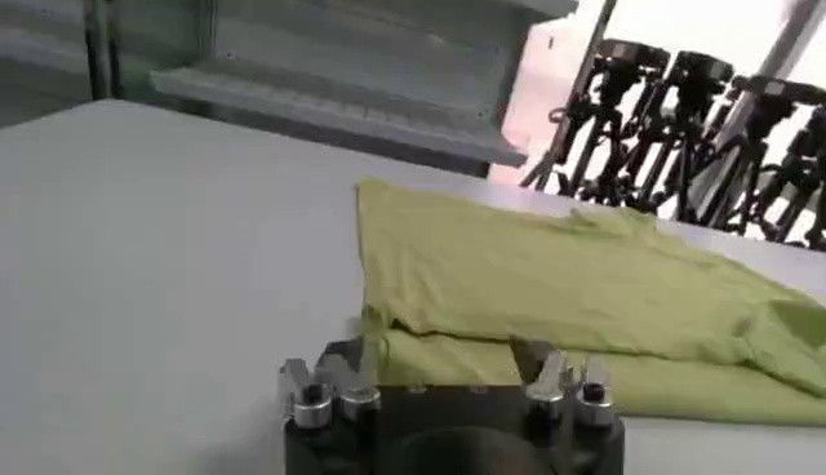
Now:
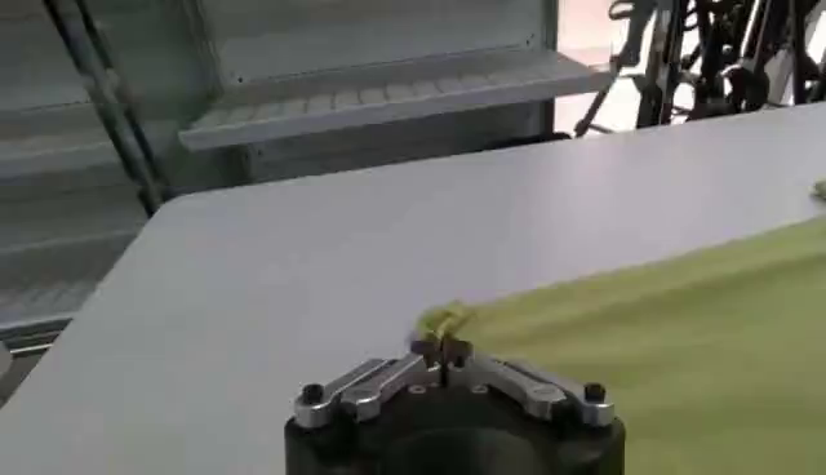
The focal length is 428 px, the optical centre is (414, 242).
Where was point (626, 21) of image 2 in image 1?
[556, 126]
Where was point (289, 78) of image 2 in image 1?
[272, 69]
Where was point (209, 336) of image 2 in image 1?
[88, 172]
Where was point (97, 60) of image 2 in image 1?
out of view
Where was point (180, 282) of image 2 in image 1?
[86, 143]
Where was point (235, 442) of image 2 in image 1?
[72, 215]
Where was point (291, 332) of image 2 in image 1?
[145, 187]
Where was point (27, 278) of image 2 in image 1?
out of view
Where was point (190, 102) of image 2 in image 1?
[173, 54]
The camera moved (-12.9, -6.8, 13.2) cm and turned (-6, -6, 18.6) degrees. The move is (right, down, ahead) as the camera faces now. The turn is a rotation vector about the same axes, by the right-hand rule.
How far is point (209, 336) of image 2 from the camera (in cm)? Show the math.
Same point in image 1: (88, 172)
Lens distortion: small
Corrected for the turn = (88, 172) rotated by (6, 6, -18.6) degrees = (139, 228)
Disparity in y = 228 - 336 = -108 px
Pixels from centre = 228 - 242 = -14 px
Depth = (focal length * move down - pixels from centre * move ahead) / disparity = (428 * (-6.8) - (-14) * 13.2) / (-108) = (-2910.4 - (-184.8)) / (-108) = -2725.6 / (-108) = 25.2 cm
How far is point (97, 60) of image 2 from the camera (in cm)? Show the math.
Same point in image 1: out of view, so can't triangulate
Depth by eye ~ 65.9 cm
